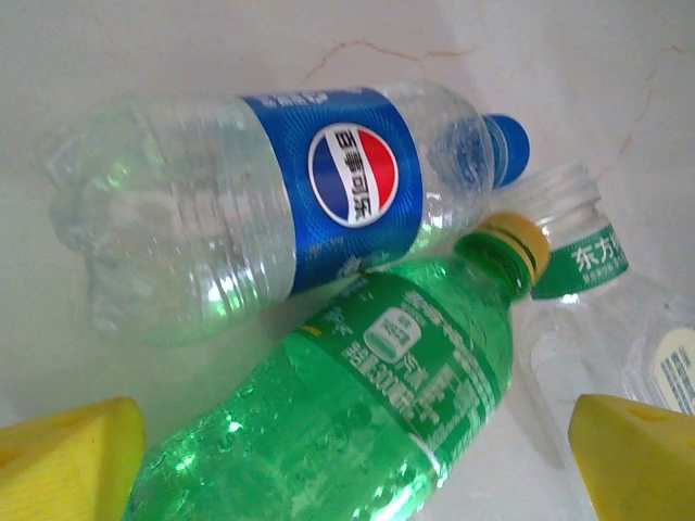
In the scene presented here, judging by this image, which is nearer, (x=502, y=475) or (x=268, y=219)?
(x=268, y=219)

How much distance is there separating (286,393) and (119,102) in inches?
4.32

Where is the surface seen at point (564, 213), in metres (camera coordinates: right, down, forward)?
(0.081, -0.017, 0.159)

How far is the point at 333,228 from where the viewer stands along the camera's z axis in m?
0.106

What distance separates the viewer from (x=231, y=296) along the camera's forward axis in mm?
97

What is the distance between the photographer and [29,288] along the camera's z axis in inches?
4.83

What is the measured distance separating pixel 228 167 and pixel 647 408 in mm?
99

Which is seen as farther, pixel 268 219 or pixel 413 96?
pixel 413 96

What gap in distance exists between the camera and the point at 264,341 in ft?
0.489

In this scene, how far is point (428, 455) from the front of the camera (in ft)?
0.333

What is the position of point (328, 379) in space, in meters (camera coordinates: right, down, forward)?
(-0.005, 0.028, 0.100)

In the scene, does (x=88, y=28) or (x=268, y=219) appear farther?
(x=88, y=28)

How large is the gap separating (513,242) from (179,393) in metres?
0.120

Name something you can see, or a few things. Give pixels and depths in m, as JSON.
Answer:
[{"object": "green bottle", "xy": [379, 401], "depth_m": 0.100}, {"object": "blue-labelled bottle", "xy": [325, 194], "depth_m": 0.103}]

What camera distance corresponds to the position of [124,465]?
0.087 metres

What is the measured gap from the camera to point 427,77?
0.194m

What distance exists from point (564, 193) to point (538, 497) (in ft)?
0.448

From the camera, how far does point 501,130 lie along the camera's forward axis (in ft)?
0.521
